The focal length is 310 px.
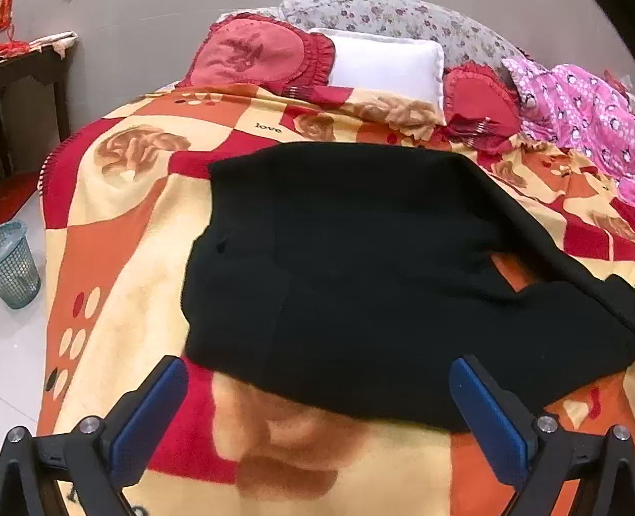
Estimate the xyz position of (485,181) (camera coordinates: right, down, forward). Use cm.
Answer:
(16.5, -7.7, 26.8)

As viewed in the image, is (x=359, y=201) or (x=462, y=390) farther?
(x=359, y=201)

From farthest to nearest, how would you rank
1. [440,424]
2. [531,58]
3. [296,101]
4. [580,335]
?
[531,58] → [296,101] → [580,335] → [440,424]

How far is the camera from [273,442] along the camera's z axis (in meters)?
0.153

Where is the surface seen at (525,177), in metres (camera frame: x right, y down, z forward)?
(0.559, -0.220, 0.684)

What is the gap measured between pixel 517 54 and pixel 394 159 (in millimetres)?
992

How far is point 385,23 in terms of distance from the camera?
2.402ft

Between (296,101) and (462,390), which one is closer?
(462,390)

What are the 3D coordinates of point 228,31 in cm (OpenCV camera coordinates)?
(-25.1, -64.7, 68.6)

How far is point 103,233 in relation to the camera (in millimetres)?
337

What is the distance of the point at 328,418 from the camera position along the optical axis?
0.168 metres

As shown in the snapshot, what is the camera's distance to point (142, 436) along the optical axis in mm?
69

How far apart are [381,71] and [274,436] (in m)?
0.825

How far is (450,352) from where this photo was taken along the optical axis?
0.189 meters

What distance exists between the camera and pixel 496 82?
727 mm

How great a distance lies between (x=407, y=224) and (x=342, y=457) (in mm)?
210

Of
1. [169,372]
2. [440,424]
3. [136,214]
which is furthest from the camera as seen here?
[136,214]

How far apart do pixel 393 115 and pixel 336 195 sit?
0.506 m

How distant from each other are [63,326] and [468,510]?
444mm

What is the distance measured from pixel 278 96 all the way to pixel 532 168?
2.366 ft

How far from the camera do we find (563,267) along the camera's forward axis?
0.244 meters

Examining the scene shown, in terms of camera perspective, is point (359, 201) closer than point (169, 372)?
No

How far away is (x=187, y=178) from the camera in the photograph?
0.283 metres
